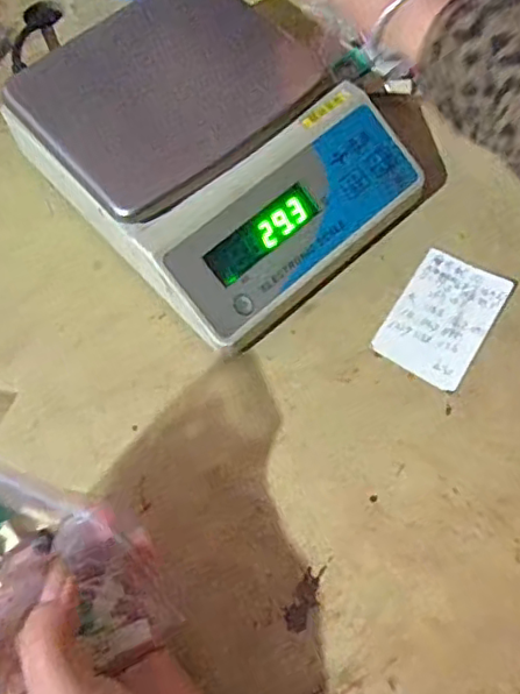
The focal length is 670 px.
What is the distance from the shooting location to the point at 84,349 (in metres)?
0.441

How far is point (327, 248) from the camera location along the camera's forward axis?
43.3cm

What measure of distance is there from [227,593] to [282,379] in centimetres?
13.0

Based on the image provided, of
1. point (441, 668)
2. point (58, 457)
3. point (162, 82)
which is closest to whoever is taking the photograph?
point (441, 668)

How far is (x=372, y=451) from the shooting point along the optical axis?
40.7cm

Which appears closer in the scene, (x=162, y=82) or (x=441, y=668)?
(x=441, y=668)

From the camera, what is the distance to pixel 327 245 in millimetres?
433

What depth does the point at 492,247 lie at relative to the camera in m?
0.462

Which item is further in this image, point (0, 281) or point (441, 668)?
point (0, 281)

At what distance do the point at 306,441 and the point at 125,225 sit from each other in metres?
0.173

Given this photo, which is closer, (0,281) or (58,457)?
(58,457)

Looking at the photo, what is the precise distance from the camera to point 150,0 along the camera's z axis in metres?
0.469

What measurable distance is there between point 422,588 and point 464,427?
0.097 meters

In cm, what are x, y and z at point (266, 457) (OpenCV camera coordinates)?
(0.4, 6.6, 40.6)

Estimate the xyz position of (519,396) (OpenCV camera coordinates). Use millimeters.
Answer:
(160, 30, 419)

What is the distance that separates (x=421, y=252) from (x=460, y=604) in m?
0.224

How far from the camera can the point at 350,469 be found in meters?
0.402

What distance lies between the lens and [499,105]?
0.352 m

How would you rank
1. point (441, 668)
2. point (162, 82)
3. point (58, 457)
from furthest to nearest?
point (162, 82), point (58, 457), point (441, 668)

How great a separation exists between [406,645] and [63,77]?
0.398 metres

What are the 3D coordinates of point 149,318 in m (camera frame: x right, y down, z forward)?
(-0.075, -0.019, 0.447)

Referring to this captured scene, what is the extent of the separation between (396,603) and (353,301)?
187mm

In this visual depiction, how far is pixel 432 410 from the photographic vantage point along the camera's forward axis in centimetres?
41.5
